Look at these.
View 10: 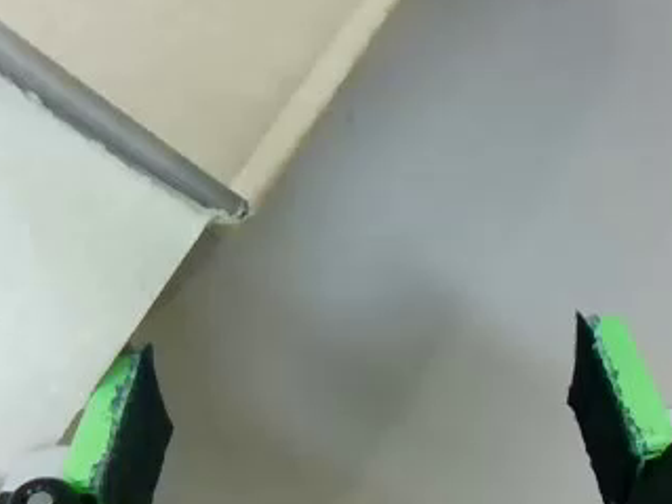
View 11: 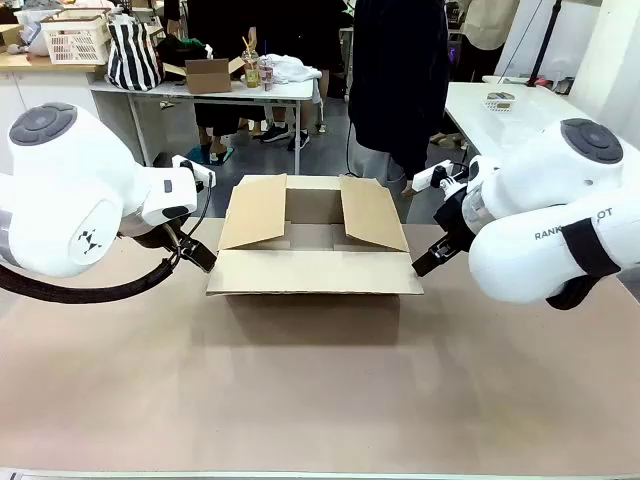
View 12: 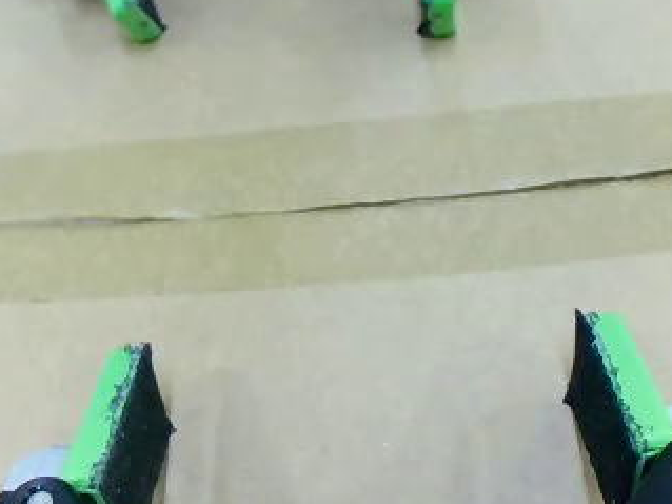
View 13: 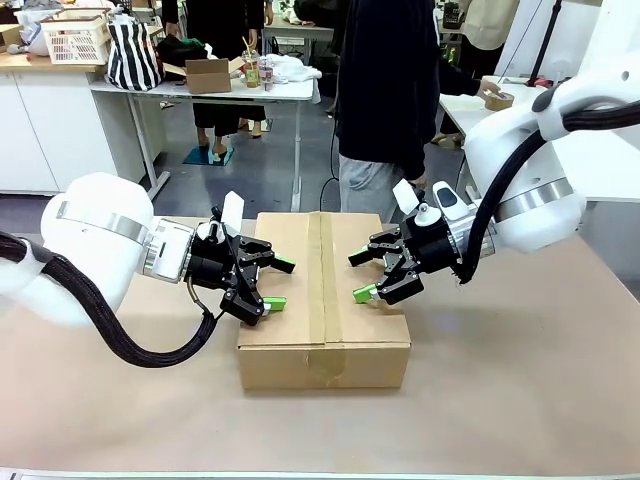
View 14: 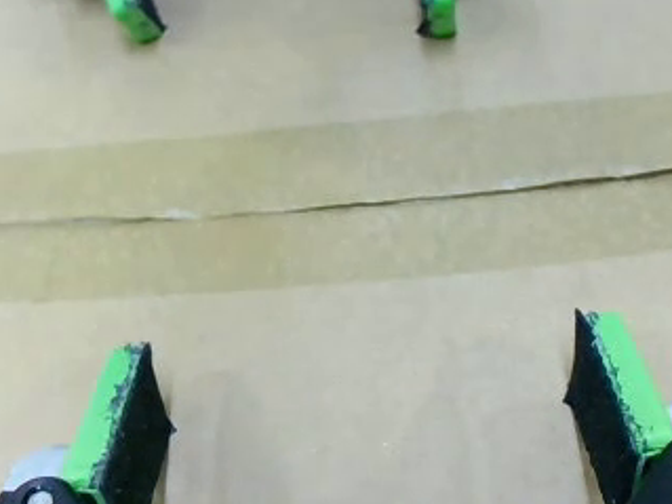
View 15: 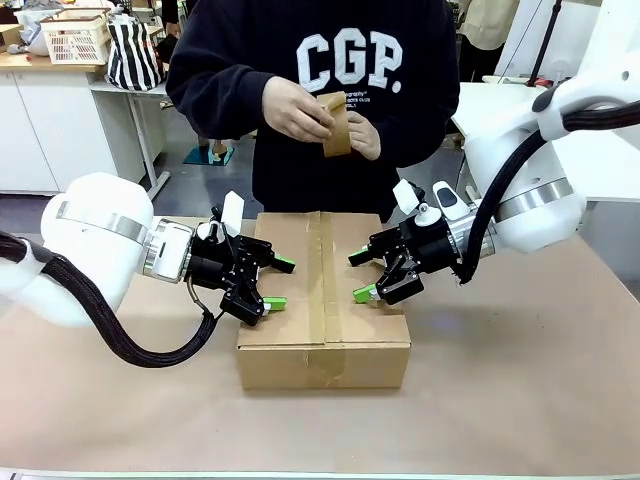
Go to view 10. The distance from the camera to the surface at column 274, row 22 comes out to 14.1 centimeters.
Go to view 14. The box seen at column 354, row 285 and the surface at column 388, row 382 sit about 2.5 centimeters from each other.
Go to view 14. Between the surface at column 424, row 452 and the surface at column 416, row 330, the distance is 2.8 centimeters.
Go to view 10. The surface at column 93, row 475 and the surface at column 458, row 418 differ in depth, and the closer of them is the surface at column 93, row 475.
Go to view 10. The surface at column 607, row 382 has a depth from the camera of 12.7 centimeters.
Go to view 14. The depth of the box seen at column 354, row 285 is 17.1 centimeters.
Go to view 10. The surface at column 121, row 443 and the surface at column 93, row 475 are 1.3 centimeters apart.
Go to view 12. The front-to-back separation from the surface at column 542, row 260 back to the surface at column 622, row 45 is 2.9 centimeters.
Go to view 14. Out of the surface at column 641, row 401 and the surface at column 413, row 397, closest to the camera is the surface at column 641, row 401.
